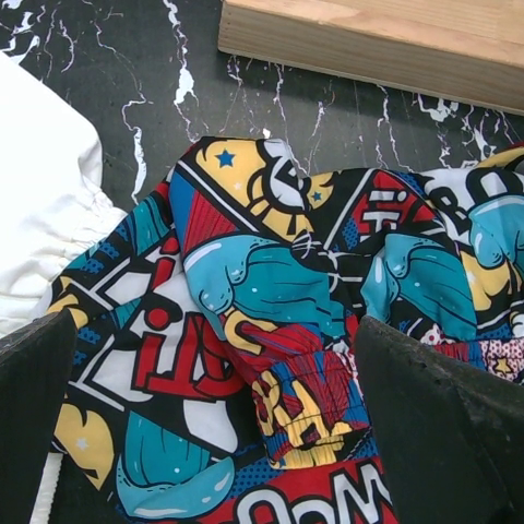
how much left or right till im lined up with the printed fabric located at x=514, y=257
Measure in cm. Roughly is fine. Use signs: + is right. 19
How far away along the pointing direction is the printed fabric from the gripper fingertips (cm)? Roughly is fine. 12
